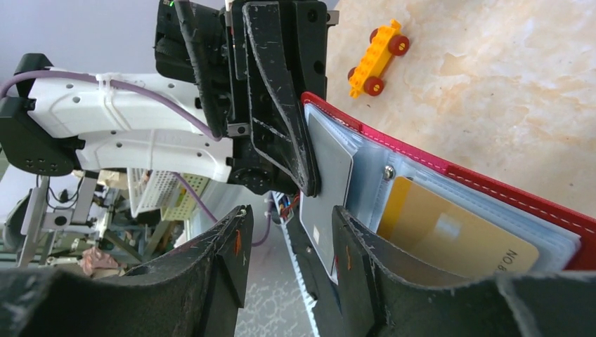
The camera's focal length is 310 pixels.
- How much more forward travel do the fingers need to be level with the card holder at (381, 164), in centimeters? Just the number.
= 0.9
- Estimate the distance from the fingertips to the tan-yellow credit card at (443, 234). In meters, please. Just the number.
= 0.069
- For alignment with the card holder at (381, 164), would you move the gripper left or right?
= right
